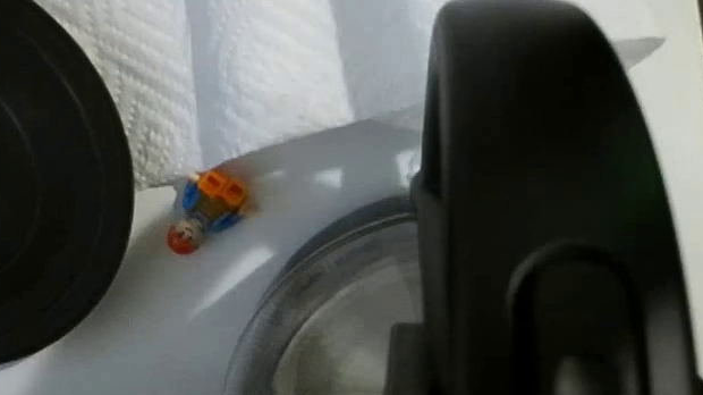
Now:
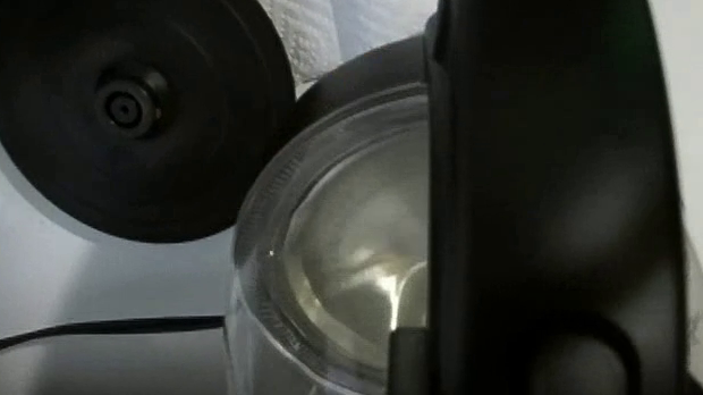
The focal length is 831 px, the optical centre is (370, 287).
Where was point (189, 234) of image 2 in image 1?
out of view
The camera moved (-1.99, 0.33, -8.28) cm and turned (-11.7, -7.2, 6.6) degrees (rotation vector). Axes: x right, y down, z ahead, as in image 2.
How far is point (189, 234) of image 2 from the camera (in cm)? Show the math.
Match in image 1: out of view, so can't triangulate
Depth by eye ≈ 40.9 cm
